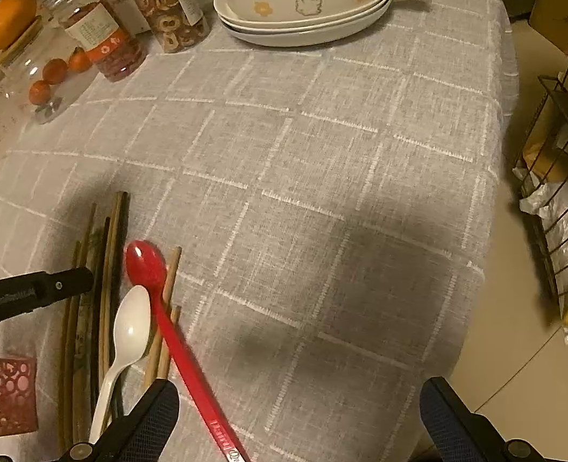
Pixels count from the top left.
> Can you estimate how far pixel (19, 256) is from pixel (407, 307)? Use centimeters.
Somewhere around 37.3 centimeters.
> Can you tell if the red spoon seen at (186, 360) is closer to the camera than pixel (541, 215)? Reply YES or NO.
YES
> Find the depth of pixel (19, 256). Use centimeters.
It's 27.5 centimeters away.
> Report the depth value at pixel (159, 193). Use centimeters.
Roughly 25.0 centimeters from the viewpoint.
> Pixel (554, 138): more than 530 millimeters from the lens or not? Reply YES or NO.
NO
